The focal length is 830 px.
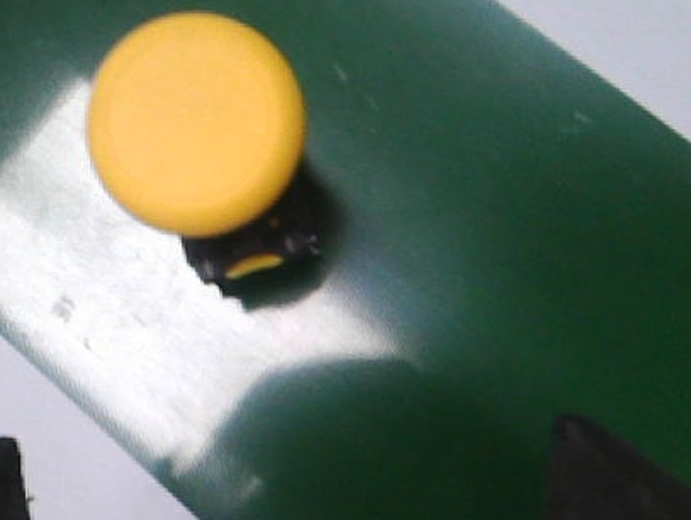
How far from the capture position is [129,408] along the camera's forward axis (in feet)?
0.67

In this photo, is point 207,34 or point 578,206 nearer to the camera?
point 207,34

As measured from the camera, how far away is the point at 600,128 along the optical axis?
214 mm

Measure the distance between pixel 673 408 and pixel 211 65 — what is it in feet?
0.45

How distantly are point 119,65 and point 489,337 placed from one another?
111 mm

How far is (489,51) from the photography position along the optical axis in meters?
0.22

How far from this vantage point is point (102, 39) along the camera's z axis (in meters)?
0.22

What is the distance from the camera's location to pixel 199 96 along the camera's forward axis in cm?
14.5

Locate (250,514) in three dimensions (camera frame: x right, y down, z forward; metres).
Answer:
(-0.023, 0.062, 0.202)

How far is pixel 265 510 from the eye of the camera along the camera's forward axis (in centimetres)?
20.2

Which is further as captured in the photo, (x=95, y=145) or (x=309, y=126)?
(x=309, y=126)

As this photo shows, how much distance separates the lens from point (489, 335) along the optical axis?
0.21 metres

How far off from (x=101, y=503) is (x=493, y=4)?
19.3cm

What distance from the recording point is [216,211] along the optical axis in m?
0.14

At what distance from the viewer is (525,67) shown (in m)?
0.22

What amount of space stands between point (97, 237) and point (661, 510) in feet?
0.52

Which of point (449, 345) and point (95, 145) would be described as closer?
point (95, 145)

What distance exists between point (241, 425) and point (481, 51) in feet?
0.37

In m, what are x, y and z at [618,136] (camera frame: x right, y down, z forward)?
(0.067, -0.030, 0.214)

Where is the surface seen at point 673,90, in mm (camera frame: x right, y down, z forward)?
(109, -57, 293)

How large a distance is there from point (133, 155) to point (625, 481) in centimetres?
9.3
